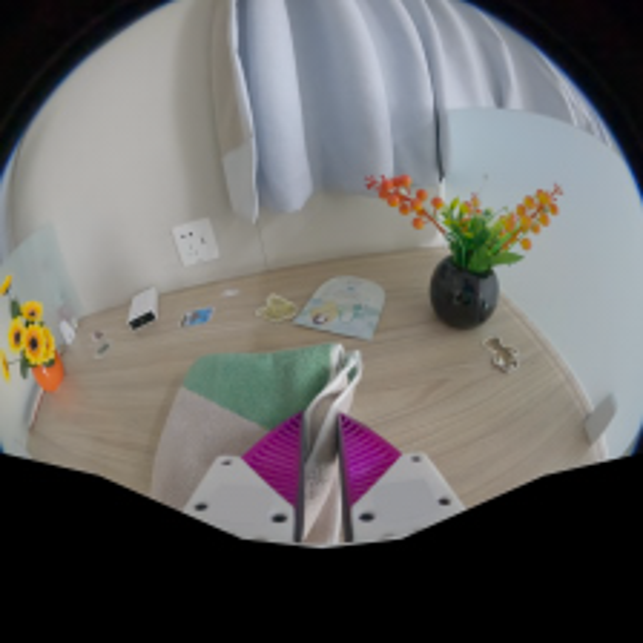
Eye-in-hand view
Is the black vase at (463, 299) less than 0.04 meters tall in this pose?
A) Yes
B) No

B

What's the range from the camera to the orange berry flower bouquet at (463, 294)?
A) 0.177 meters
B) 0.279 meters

B

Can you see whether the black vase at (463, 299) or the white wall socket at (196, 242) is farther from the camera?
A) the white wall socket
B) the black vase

A

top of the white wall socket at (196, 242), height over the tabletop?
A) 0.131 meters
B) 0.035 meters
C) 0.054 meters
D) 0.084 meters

A

